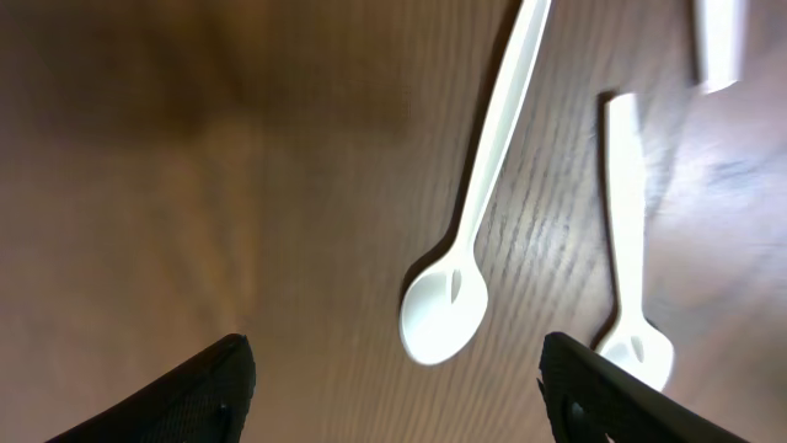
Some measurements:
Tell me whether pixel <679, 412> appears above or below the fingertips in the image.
Below.

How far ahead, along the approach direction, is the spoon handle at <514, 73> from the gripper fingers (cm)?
8.1 centimetres.

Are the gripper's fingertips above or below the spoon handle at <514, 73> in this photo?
Below.

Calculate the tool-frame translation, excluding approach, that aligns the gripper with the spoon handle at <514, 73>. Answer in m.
Right by 0.045 metres and up by 0.060 metres.

